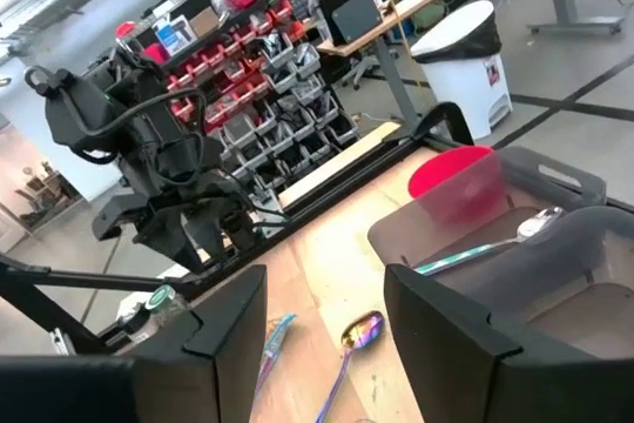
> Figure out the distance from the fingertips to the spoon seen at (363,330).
353 millimetres.
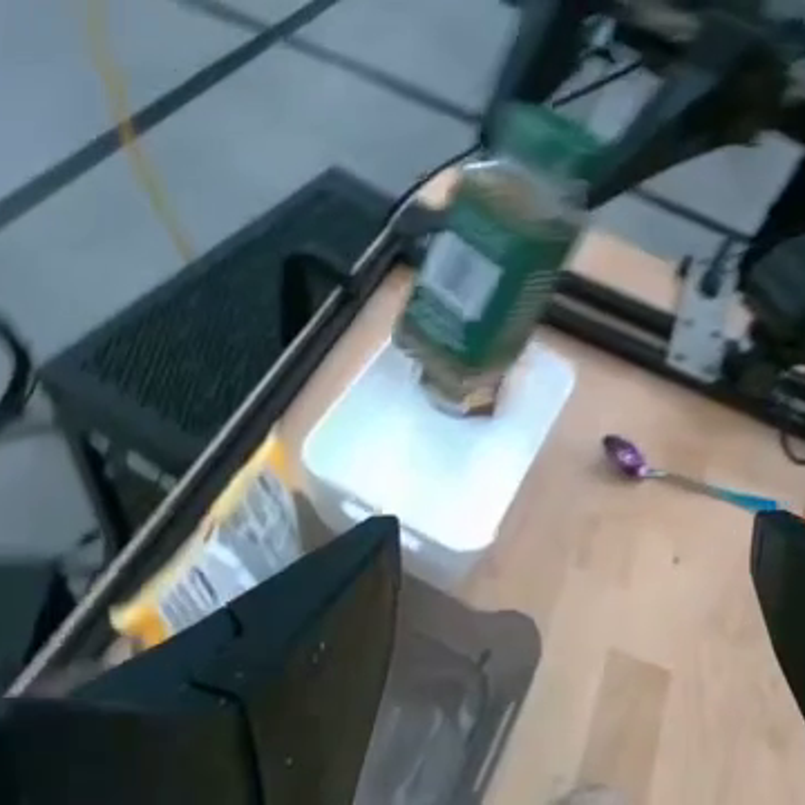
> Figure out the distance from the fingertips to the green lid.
180 millimetres.
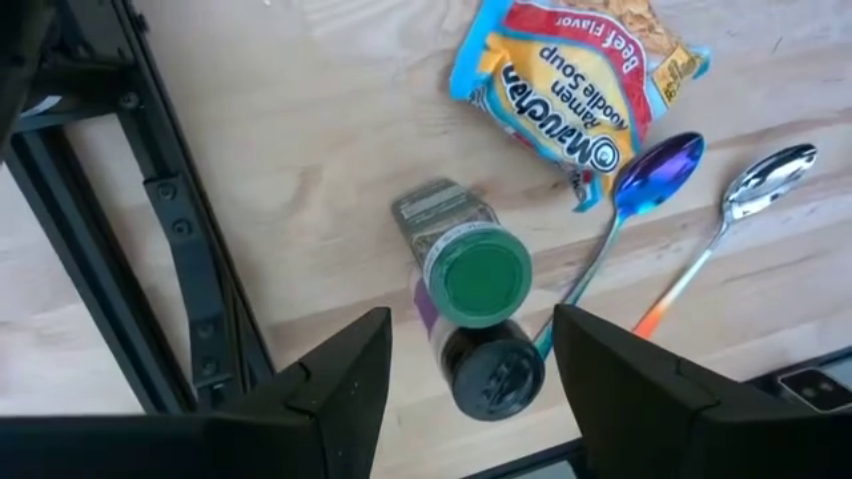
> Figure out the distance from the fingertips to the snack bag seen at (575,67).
165 millimetres.
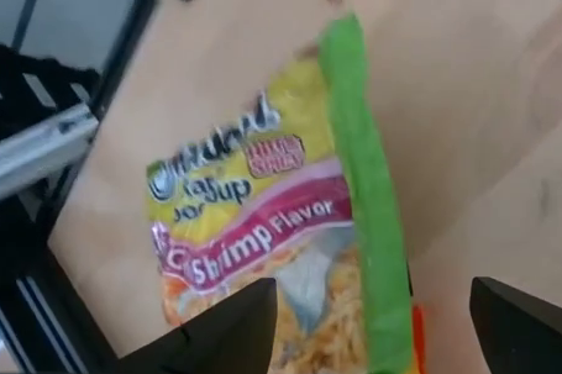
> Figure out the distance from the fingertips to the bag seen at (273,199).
45 millimetres.
